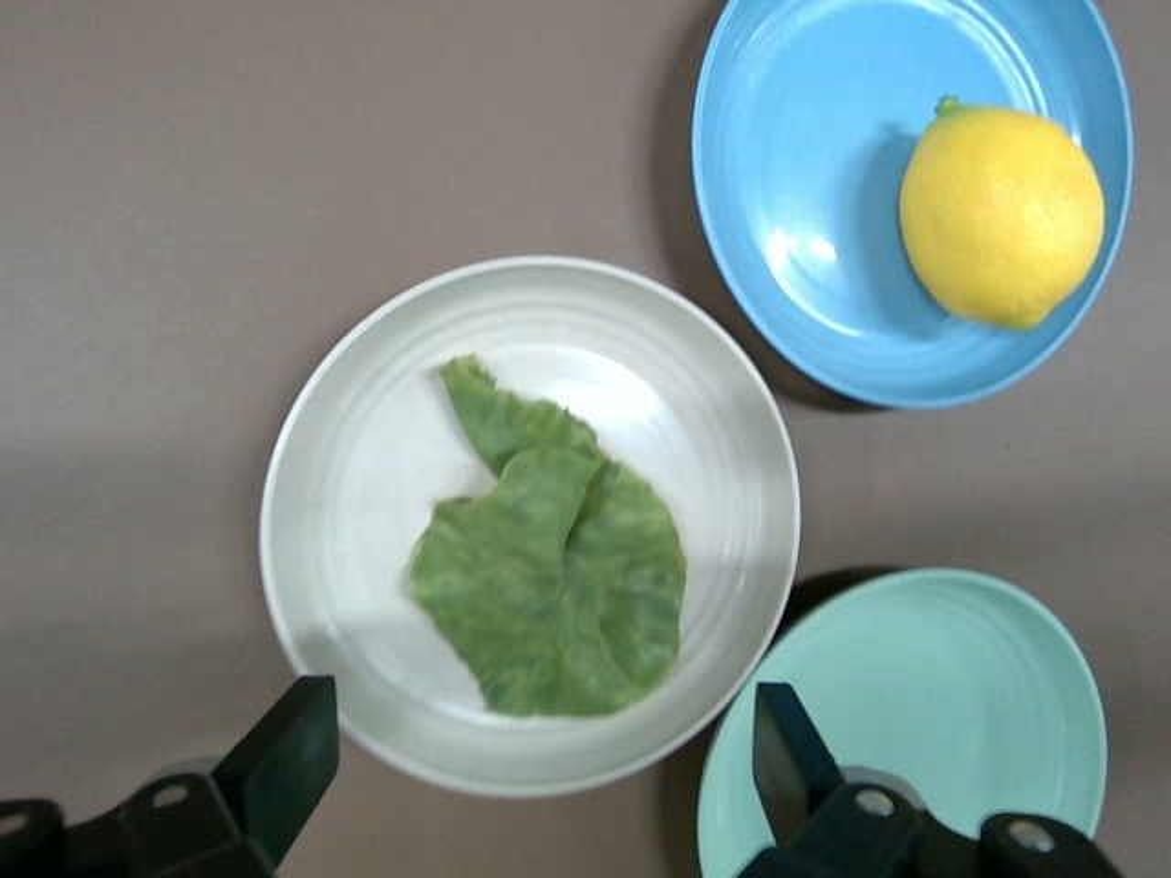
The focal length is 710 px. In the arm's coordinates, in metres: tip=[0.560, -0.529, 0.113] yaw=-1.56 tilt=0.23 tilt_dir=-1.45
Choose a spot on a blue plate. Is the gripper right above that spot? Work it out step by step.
Blue plate: pixel (804, 185)
Going straight down, the gripper lands at: (502, 597)
Gap right in the image ≈ 0.128 m
Gap up in the image ≈ 0.159 m
Image right, in the arm's axes = (cos(yaw), sin(yaw)) = (cos(-1.56), sin(-1.56)) = (0.011, -1.000)
Image up, in the arm's axes = (-sin(yaw), cos(yaw)) = (1.000, 0.011)
Move = gap right × image right + gap up × image up = 0.128 × (0.011, -1.000) + 0.159 × (1.000, 0.011) = (0.160, -0.126) m
Goal = tip + move = (0.560, -0.529) + (0.160, -0.126) = (0.720, -0.655) m
Length of the move = √(0.160² + (-0.126)²) = 0.204 m
Lined up (within 0.02 m)? 0.204 ≥ 0.02, so no
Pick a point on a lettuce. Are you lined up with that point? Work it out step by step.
Lettuce: pixel (558, 586)
Going straight down, the gripper lands at: (502, 597)
Gap right in the image ≈ 0.021 m
Gap up in the image ≈ 0.003 m
Image right, in the arm's axes = (cos(yaw), sin(yaw)) = (cos(-1.56), sin(-1.56)) = (0.011, -1.000)
Image up, in the arm's axes = (-sin(yaw), cos(yaw)) = (1.000, 0.011)
Move = gap right × image right + gap up × image up = 0.021 × (0.011, -1.000) + 0.003 × (1.000, 0.011) = (0.003, -0.021) m
Goal = tip + move = (0.560, -0.529) + (0.003, -0.021) = (0.563, -0.550) m
Length of the move = √(0.003² + (-0.021)²) = 0.021 m
Lined up (within 0.02 m)? 0.021 ≥ 0.02, so no
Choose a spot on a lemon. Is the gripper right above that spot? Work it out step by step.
Lemon: pixel (1001, 213)
Going straight down, the gripper lands at: (502, 597)
Gap right in the image ≈ 0.176 m
Gap up in the image ≈ 0.137 m
Image right, in the arm's axes = (cos(yaw), sin(yaw)) = (cos(-1.56), sin(-1.56)) = (0.011, -1.000)
Image up, in the arm's axes = (-sin(yaw), cos(yaw)) = (1.000, 0.011)
Move = gap right × image right + gap up × image up = 0.176 × (0.011, -1.000) + 0.137 × (1.000, 0.011) = (0.139, -0.174) m
Goal = tip + move = (0.560, -0.529) + (0.139, -0.174) = (0.699, -0.703) m
Length of the move = √(0.139² + (-0.174)²) = 0.223 m
Lined up (within 0.02 m)? 0.223 ≥ 0.02, so no
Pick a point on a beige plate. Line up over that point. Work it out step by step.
Beige plate: pixel (350, 460)
Going straight down, the gripper lands at: (502, 597)
Gap right in the image ≈ -0.051 m
Gap up in the image ≈ 0.054 m
Image right, in the arm's axes = (cos(yaw), sin(yaw)) = (cos(-1.56), sin(-1.56)) = (0.011, -1.000)
Image up, in the arm's axes = (-sin(yaw), cos(yaw)) = (1.000, 0.011)
Move = gap right × image right + gap up × image up = -0.051 × (0.011, -1.000) + 0.054 × (1.000, 0.011) = (0.053, 0.052) m
Goal = tip + move = (0.560, -0.529) + (0.053, 0.052) = (0.613, -0.477) m
Length of the move = √(0.053² + 0.052²) = 0.074 m
Already lined up (within 0.02 m)? 0.074 ≥ 0.02, so no
